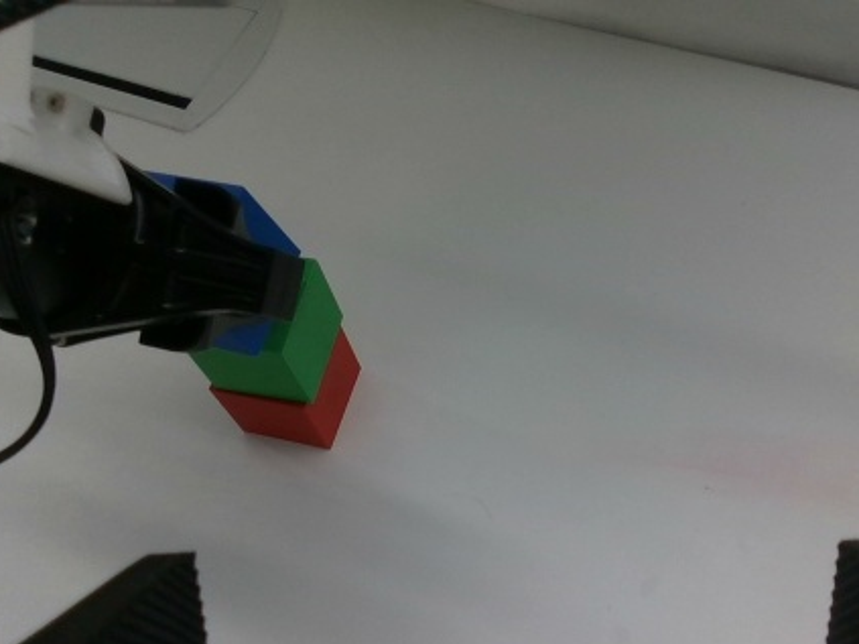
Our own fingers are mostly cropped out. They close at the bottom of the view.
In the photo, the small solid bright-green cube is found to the left of the gripper.
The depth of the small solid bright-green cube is 41.5 centimeters.
